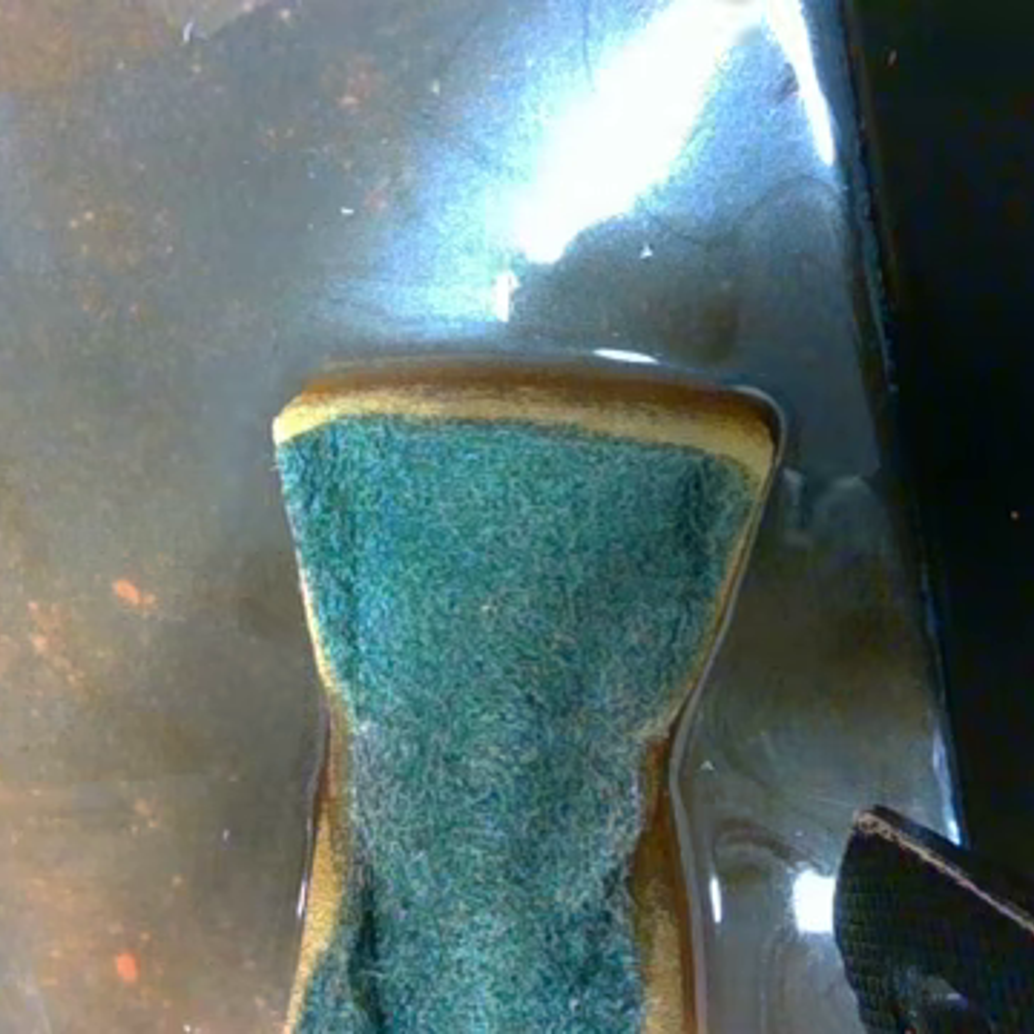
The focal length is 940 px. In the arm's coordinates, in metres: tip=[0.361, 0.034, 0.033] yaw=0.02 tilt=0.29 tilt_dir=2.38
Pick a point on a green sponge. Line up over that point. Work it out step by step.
Green sponge: at (509, 633)
Where the gripper would land: (406, 794)
Error right in the picture ≈ 0.010 m
Error up in the picture ≈ 0.020 m
Picture right, in the arm's axes = (cos(yaw), sin(yaw)) = (cos(0.02), sin(0.02)) = (1.000, 0.020)
Picture up, in the arm's axes = (-sin(yaw), cos(yaw)) = (-0.020, 1.000)
Move = error right * picture right + error up * picture up = 0.010 * (1.000, 0.020) + 0.020 * (-0.020, 1.000) = (0.010, 0.020) m
Target = tip + move = (0.361, 0.034) + (0.010, 0.020) = (0.371, 0.054) m
Distance to move = sqrt(0.010^2 + 0.020^2) = 0.022 m
Lined up to begin with (within 0.02 m)? 0.022 >= 0.02, so no
